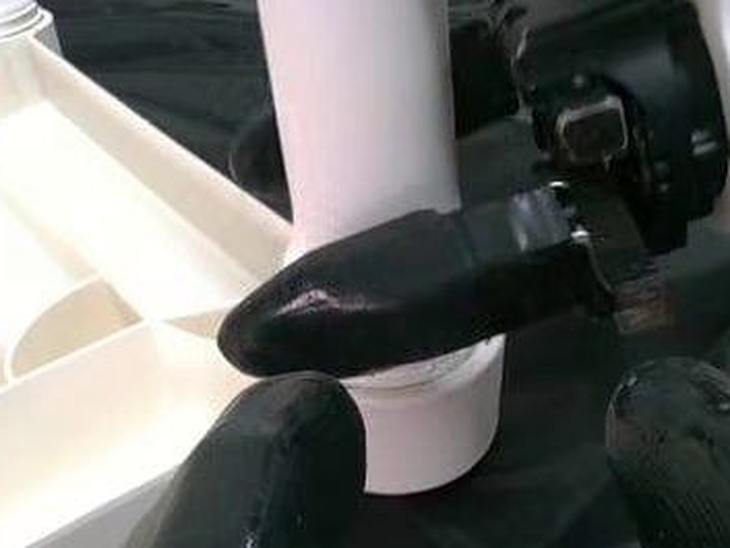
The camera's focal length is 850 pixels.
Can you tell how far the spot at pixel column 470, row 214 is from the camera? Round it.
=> 0.14 m
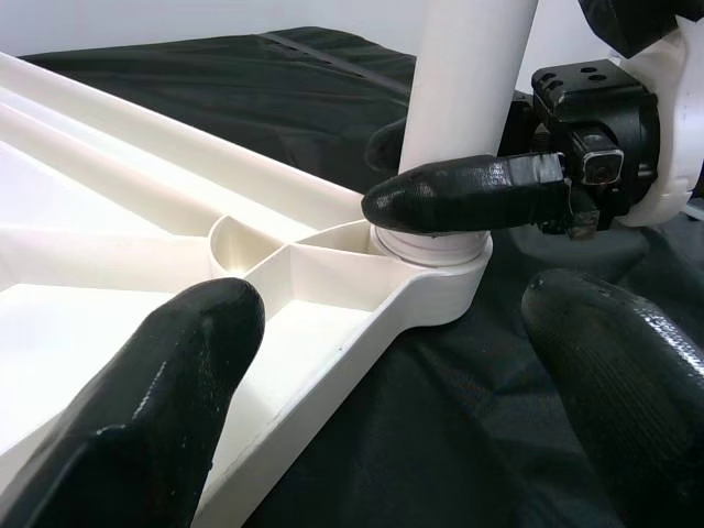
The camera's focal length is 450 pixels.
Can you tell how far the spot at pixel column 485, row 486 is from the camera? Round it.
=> 0.13 m
